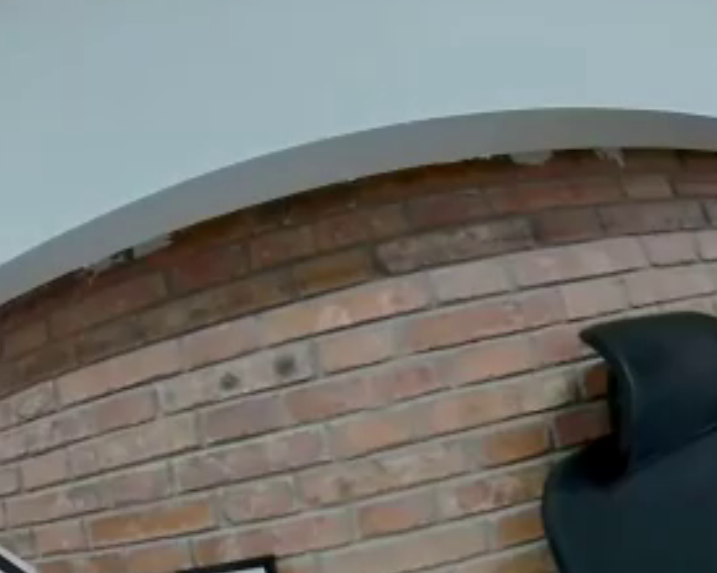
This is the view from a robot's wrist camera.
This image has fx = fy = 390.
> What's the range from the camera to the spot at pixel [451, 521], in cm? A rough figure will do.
46
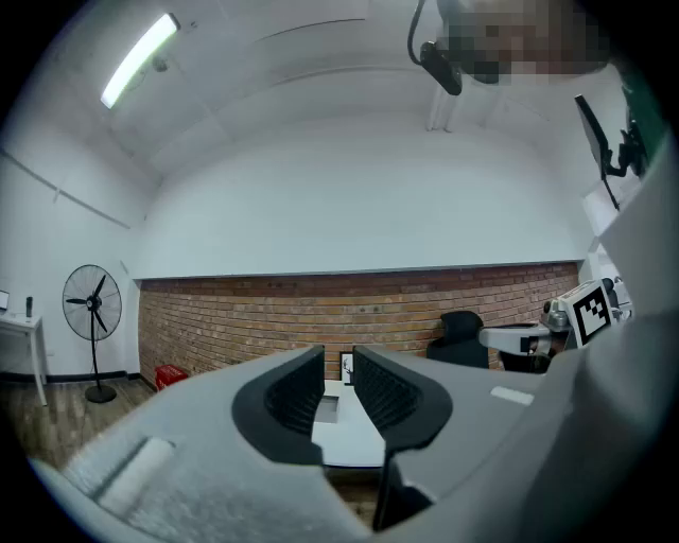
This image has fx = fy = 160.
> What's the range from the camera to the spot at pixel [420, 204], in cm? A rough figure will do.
95
